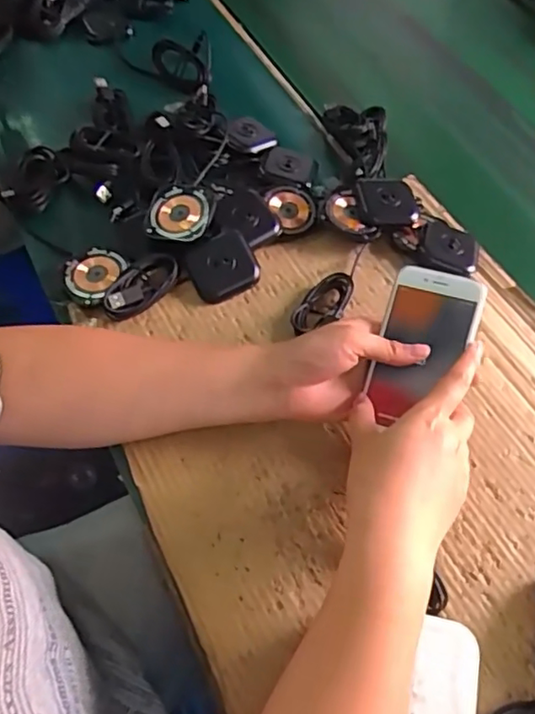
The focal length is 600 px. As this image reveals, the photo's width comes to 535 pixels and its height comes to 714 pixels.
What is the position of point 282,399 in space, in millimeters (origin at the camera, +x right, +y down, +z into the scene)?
(11, 31, 432)

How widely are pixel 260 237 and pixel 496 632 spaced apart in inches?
14.76

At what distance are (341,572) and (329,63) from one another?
0.67m

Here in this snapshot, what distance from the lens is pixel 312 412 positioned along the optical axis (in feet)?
1.44

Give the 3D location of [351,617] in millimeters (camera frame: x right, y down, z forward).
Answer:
(47, 145, 326)

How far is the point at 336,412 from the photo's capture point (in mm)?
445

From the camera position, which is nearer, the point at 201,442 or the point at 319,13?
the point at 201,442

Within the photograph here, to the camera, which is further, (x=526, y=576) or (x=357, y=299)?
(x=357, y=299)

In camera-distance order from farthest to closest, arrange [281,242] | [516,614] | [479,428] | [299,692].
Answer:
[281,242] → [479,428] → [516,614] → [299,692]

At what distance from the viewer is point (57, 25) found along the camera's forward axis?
0.77m

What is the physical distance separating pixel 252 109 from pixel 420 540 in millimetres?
544

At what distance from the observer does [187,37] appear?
29.28 inches

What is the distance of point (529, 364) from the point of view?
51.1cm

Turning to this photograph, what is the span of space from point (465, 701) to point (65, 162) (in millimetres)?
585

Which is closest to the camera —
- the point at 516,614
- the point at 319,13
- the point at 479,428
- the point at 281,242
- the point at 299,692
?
the point at 299,692

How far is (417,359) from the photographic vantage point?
429mm

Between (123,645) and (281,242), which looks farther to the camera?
(281,242)

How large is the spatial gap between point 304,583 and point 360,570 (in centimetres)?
8.8

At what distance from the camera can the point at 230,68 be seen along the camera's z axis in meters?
0.74

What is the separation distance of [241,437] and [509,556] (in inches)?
8.54

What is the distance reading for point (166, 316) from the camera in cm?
53.4

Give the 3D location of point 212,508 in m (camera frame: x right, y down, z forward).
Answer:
(-0.040, 0.111, 0.439)

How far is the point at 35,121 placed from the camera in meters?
0.68
